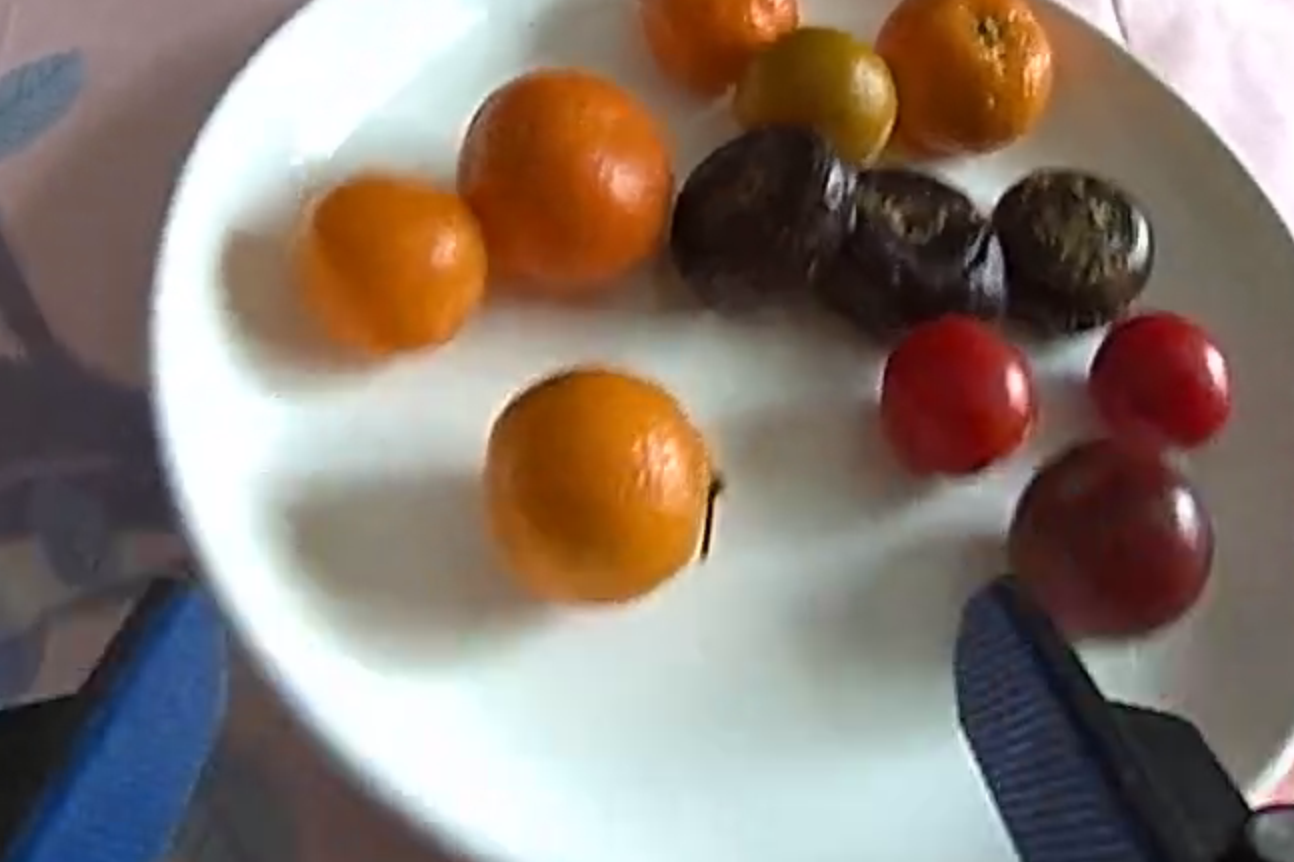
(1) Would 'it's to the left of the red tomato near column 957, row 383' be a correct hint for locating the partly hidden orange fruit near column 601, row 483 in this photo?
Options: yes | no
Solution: yes
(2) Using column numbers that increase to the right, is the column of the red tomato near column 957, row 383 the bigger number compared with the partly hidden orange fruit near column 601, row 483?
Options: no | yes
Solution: yes
